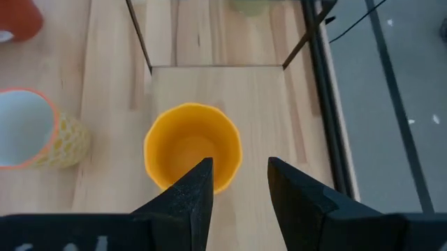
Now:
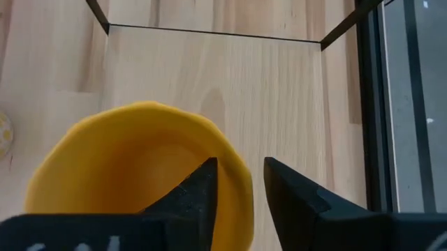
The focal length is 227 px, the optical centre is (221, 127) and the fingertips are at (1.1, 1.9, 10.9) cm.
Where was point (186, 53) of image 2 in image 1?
[200, 80]
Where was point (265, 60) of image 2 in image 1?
[249, 80]
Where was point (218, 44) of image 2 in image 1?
[219, 74]
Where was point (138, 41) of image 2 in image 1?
[170, 75]
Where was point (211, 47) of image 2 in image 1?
[215, 76]
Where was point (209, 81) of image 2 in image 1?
[215, 95]
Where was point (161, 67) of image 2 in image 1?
[186, 90]
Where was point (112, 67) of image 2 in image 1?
[156, 93]
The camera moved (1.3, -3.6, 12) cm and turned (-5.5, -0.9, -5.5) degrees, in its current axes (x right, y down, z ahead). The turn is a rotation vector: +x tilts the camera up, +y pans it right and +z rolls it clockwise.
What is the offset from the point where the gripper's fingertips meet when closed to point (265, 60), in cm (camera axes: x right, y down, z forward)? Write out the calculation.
In image 1: (249, 80)
Lens distortion: small
Corrected for the turn = (249, 80) rotated by (5.5, 0.9, 5.5) degrees = (259, 60)
Shift in x = 259 - 265 = -6 px, too small to triangulate
Depth ≈ 21.1 cm
Right of the camera = (x - centre x) × depth / focal length = (265 - 221) × 21.1 / 227 = 4.1 cm
Down from the camera = (y - centre y) × depth / focal length = (60 - 127) × 21.1 / 227 = -6.2 cm
Offset = (right, down, depth) - fingertips = (4.1, -6.2, 21.1) - (1.1, 1.9, 10.9) = (3.0, -8.1, 10.2) cm
Is that point where the fingertips would close? no
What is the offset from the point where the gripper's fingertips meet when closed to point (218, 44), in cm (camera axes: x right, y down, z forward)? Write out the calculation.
In image 1: (219, 74)
Lens distortion: small, but the point shifts too little to triangulate reliably
Depth ≈ 20.7 cm
Right of the camera = (x - centre x) × depth / focal length = (218 - 221) × 20.7 / 227 = -0.3 cm
Down from the camera = (y - centre y) × depth / focal length = (44 - 127) × 20.7 / 227 = -7.6 cm
Offset = (right, down, depth) - fingertips = (-0.3, -7.6, 20.7) - (1.1, 1.9, 10.9) = (-1.4, -9.5, 9.8) cm
Is that point where the fingertips would close? no
